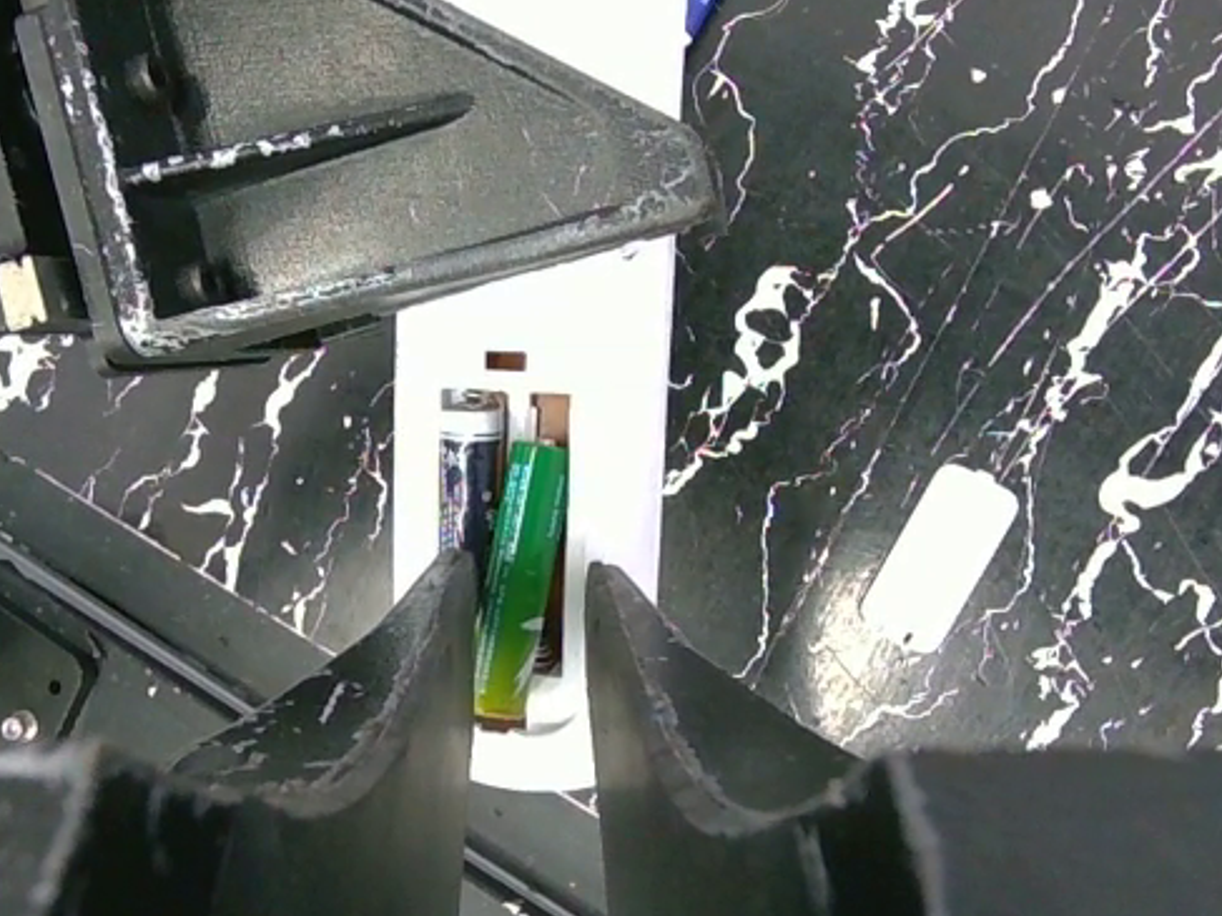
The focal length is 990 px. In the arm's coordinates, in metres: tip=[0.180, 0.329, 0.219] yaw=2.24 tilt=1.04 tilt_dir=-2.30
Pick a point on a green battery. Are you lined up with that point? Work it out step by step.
Green battery: at (528, 538)
Where the gripper would land, going straight down: (528, 595)
Error right in the picture ≈ 0.000 m
Error up in the picture ≈ 0.009 m
Picture right, in the arm's axes = (cos(yaw), sin(yaw)) = (cos(2.24), sin(2.24)) = (-0.620, 0.784)
Picture up, in the arm's axes = (-sin(yaw), cos(yaw)) = (-0.784, -0.620)
Move = error right × picture right + error up × picture up = 0.000 × (-0.620, 0.784) + 0.009 × (-0.784, -0.620) = (-0.007, -0.006) m
New position = tip + move = (0.180, 0.329) + (-0.007, -0.006) = (0.173, 0.323) m
Length of the move = √((-0.007)² + (-0.006)²) = 0.009 m
Lined up (within 0.02 m)? 0.009 < 0.02, so yes
